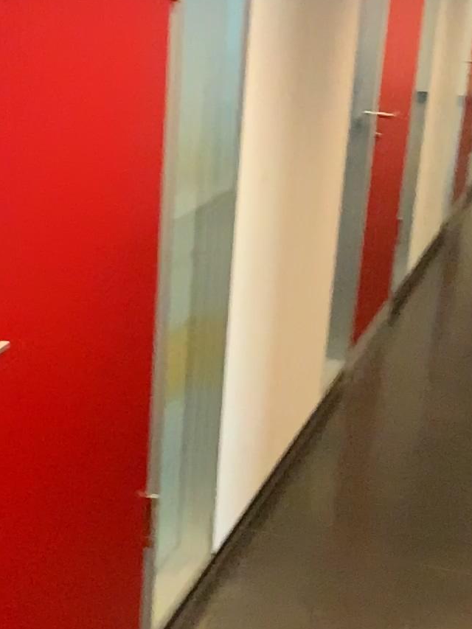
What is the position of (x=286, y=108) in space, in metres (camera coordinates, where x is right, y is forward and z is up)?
(0.13, 3.10, 0.54)

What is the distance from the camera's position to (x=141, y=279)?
7.41ft

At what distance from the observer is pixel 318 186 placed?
3570 mm

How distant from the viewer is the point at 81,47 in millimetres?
1841

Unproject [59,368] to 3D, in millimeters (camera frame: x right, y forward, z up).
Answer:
(-292, 1952, -89)

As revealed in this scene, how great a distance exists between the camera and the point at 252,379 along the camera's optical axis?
3.22 meters

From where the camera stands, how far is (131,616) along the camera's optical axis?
250 cm

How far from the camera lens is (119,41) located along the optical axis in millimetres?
1991

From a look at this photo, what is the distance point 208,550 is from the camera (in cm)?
315

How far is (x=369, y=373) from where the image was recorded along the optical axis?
4.76 meters

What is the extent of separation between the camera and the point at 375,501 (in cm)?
365
